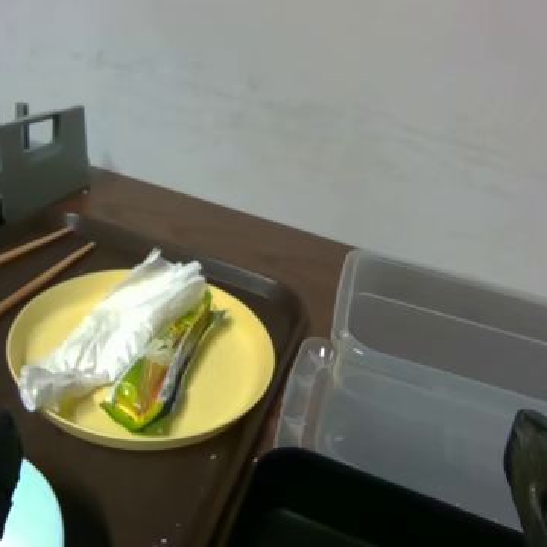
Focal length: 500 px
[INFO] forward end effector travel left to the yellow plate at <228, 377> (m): 0.216
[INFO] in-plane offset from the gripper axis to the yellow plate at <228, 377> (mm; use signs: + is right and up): -22, -143
